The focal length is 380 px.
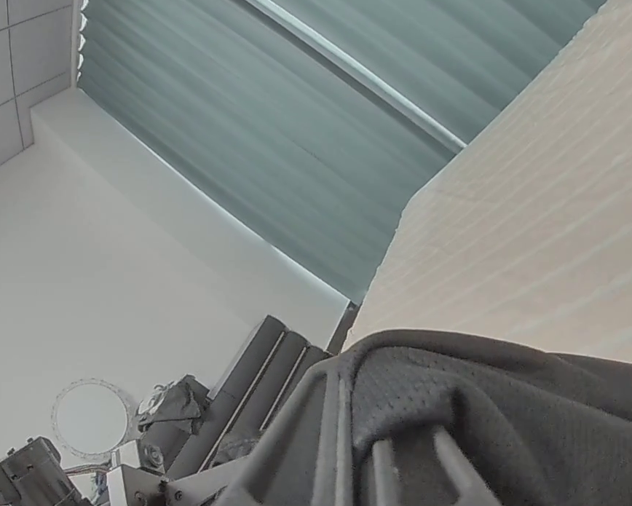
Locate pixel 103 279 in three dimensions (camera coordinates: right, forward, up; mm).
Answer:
(-1507, 2539, -233)

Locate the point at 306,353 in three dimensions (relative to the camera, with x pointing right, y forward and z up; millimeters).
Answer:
(-69, 2567, -677)

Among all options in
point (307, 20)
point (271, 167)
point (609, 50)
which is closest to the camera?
point (609, 50)

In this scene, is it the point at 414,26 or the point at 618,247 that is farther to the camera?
the point at 414,26

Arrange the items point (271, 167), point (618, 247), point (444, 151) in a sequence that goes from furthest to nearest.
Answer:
point (271, 167) > point (444, 151) > point (618, 247)

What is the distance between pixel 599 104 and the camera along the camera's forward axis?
0.603 m

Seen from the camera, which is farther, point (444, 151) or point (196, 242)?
point (196, 242)

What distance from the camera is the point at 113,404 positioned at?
7.422 feet

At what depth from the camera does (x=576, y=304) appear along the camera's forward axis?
43.9cm

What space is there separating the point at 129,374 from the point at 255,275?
1083 millimetres

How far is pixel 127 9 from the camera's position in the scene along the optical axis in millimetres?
1944

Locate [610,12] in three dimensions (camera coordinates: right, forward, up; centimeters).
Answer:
(81.9, 71.2, 62.4)

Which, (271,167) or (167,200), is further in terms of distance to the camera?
(167,200)

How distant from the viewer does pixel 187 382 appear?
7.203 feet

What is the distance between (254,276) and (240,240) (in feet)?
0.943

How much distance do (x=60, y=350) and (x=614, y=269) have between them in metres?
2.833

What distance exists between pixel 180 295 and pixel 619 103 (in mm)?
2727

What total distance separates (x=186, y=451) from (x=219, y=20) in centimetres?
235.4

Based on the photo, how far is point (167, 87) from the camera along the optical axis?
7.402 feet

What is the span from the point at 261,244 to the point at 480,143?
1.950 meters

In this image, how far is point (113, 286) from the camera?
2550 mm

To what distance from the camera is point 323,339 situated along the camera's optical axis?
274.9 cm

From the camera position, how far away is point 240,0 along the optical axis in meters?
1.608
